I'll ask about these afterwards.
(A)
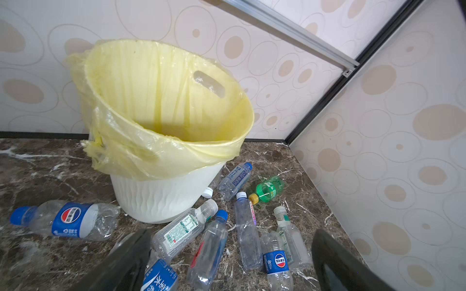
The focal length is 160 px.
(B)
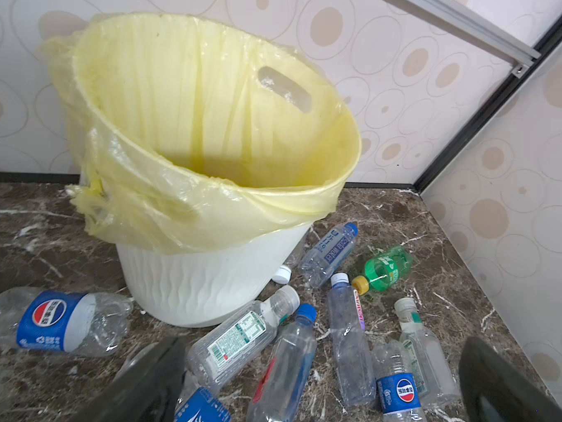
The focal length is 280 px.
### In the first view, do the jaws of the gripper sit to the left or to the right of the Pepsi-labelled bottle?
Right.

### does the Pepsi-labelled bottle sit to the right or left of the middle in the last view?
Left.

